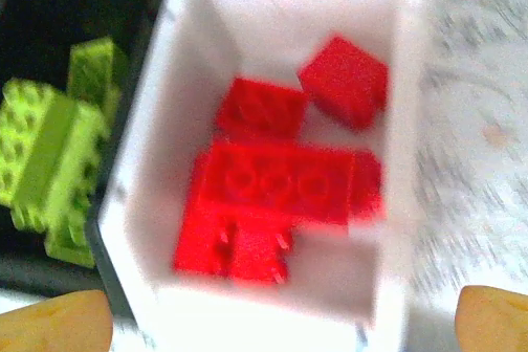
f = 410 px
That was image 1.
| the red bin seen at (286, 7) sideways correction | Right 0.004 m. |
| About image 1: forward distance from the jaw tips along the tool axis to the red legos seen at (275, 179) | 0.083 m. |
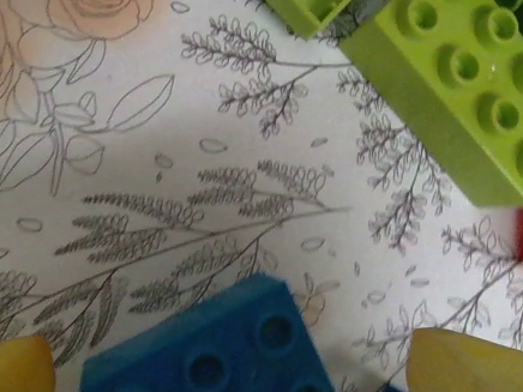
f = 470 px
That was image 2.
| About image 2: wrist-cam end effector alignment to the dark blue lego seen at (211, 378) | Left 0.004 m; down 0.004 m. |
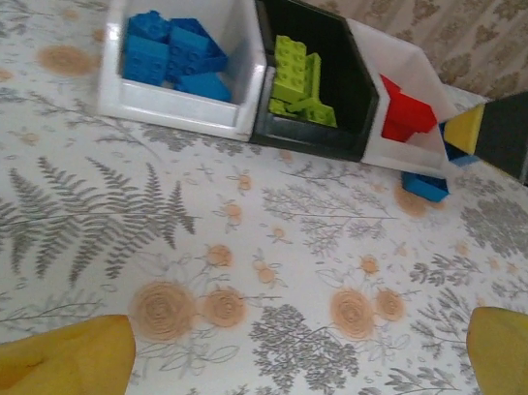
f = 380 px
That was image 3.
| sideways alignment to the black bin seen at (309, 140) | Right 0.013 m. |
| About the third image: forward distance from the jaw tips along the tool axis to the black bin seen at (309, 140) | 0.272 m. |
